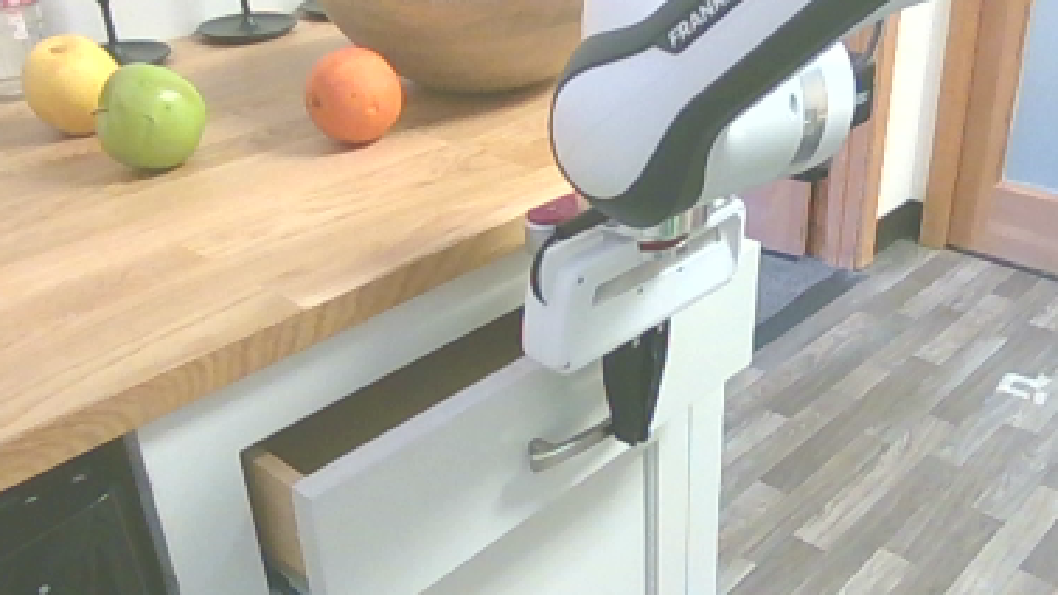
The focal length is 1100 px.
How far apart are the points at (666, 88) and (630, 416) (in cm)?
31.7
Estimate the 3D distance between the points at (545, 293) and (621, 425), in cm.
16.0
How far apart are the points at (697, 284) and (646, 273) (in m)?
0.060
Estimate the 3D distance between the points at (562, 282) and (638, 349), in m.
0.114
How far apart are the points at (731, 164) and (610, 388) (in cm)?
26.6
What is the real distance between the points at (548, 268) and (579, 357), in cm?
6.4
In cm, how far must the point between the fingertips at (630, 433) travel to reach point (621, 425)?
1.6
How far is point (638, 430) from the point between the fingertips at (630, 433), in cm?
1.6
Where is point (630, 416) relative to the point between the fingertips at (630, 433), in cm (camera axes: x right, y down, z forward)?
-0.1, -1.4, -2.5
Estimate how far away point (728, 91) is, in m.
0.492
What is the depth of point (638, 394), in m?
0.770
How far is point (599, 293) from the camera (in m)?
0.689
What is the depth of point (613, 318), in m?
0.705
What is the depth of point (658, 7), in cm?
62.1
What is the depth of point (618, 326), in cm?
71.2
